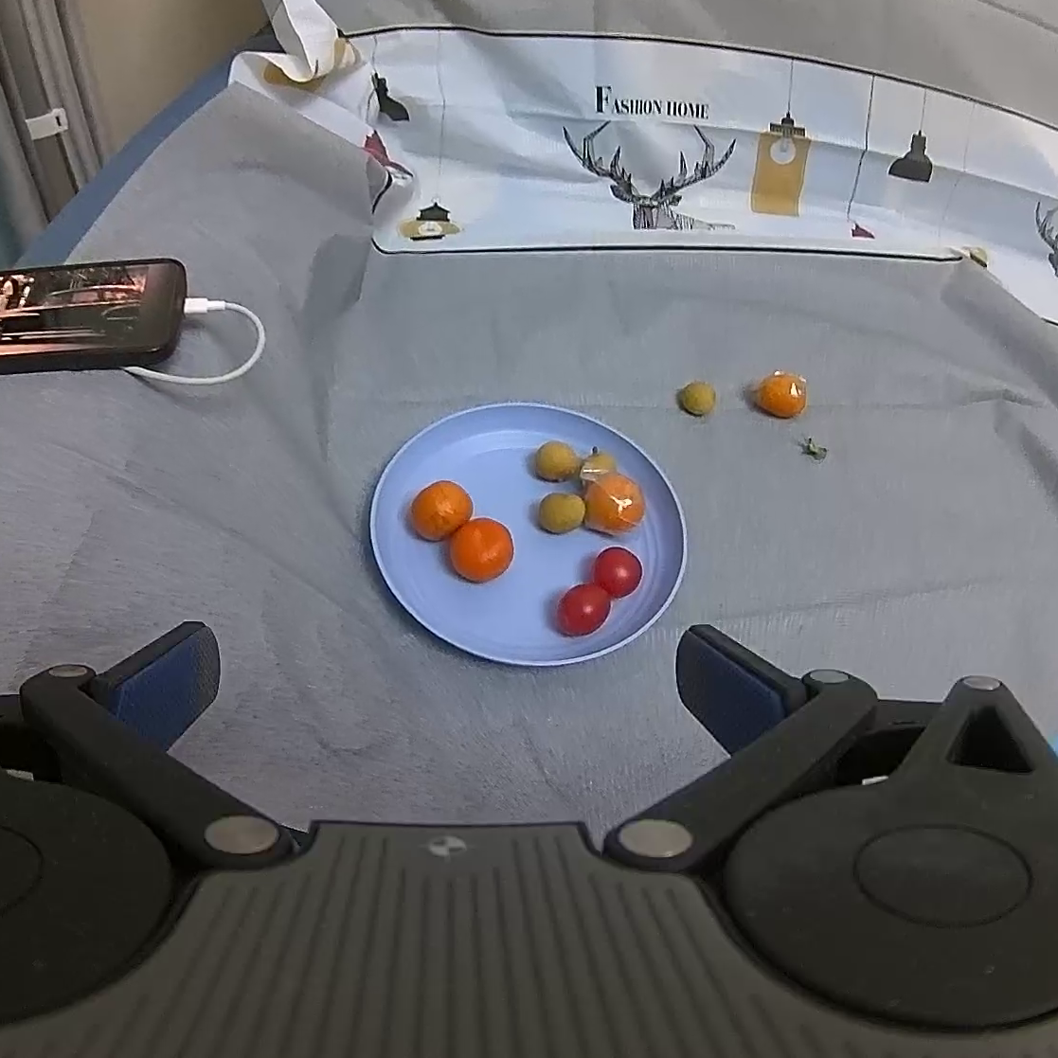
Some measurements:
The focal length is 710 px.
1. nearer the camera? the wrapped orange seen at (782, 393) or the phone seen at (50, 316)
the phone
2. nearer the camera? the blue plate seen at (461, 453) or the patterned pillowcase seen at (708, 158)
the blue plate
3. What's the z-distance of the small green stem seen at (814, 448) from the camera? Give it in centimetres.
roughly 50.1 centimetres
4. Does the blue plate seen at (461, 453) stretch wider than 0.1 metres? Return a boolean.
true
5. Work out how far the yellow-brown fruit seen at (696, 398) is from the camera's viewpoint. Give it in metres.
roughly 0.524 metres
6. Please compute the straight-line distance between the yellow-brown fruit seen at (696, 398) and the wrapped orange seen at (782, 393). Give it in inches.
roughly 2.9 inches
